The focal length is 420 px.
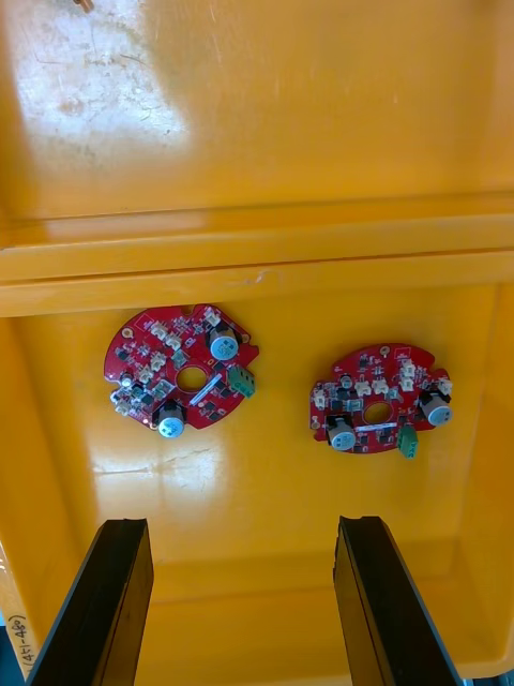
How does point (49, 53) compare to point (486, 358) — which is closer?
point (49, 53)

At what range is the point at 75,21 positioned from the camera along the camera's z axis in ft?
0.665

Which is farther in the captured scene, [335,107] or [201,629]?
[201,629]

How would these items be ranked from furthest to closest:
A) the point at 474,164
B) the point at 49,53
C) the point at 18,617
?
the point at 18,617, the point at 474,164, the point at 49,53

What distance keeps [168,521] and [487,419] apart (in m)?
0.242

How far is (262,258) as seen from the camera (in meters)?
0.185

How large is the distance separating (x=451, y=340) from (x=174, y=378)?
7.12 inches

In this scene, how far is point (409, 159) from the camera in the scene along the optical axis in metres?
0.234

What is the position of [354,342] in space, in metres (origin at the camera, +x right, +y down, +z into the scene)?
(0.069, 0.006, 0.270)

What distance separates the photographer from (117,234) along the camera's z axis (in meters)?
0.192

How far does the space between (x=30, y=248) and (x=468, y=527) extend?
35.3 cm

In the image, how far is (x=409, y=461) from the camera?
0.308 meters

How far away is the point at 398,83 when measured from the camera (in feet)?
0.722

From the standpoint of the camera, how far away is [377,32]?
21.1 centimetres

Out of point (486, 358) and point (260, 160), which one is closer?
point (260, 160)

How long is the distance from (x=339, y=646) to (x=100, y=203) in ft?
1.149

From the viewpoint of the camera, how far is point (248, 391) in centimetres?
26.0

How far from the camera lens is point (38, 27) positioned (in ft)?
0.665

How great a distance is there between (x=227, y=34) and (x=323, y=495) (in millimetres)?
300

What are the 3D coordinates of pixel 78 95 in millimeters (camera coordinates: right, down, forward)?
(-87, -122, 214)

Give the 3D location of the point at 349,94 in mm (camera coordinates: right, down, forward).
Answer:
(54, -126, 221)

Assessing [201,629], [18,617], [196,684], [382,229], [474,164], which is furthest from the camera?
[201,629]

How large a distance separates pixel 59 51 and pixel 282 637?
408mm
